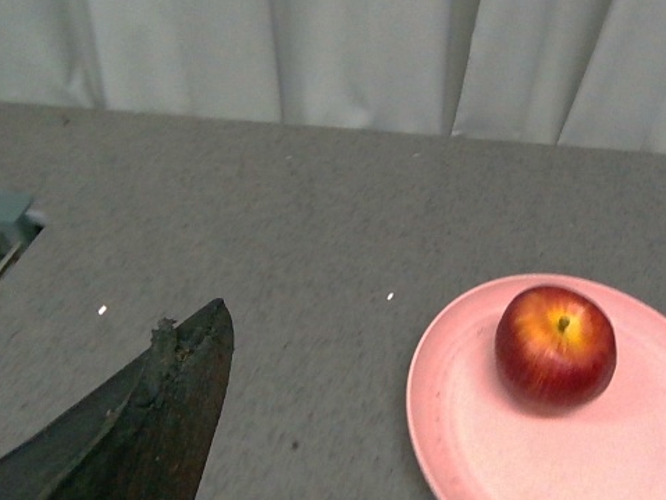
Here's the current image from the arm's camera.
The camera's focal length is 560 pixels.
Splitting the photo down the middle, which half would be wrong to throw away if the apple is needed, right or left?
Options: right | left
right
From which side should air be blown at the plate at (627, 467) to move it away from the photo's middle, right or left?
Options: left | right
left
